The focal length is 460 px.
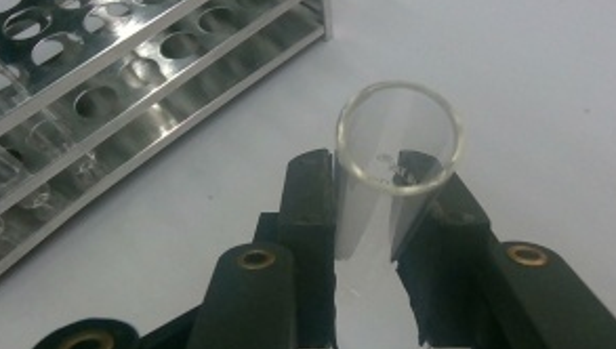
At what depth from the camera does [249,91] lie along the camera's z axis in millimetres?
262

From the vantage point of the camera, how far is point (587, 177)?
0.211 m

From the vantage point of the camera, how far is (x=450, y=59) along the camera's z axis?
0.854 feet

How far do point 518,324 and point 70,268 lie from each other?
0.680ft

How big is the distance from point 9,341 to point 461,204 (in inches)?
8.07

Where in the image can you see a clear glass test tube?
[396,167]

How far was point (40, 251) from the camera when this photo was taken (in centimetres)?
22.0

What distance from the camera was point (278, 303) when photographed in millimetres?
63

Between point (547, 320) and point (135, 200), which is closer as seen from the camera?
point (547, 320)

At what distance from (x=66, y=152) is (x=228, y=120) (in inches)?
3.25

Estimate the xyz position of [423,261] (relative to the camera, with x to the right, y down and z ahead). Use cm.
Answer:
(2.2, 1.6, 8.3)

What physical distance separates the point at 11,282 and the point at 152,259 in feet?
0.213

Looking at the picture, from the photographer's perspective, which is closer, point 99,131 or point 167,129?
point 99,131

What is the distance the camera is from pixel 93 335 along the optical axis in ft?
0.200

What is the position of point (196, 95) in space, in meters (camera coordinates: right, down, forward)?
(-0.057, -0.040, 0.238)

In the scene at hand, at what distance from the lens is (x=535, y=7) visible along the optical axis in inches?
10.90

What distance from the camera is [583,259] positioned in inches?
7.46

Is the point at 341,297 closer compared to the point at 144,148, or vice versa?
the point at 341,297
